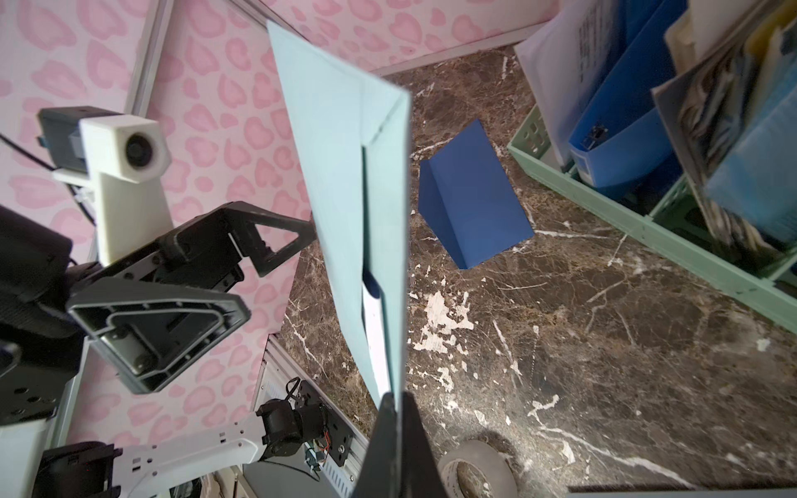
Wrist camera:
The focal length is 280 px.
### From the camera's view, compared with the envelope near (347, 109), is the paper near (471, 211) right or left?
right

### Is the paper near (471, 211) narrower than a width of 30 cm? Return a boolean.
true

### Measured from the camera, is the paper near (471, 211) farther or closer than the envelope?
farther

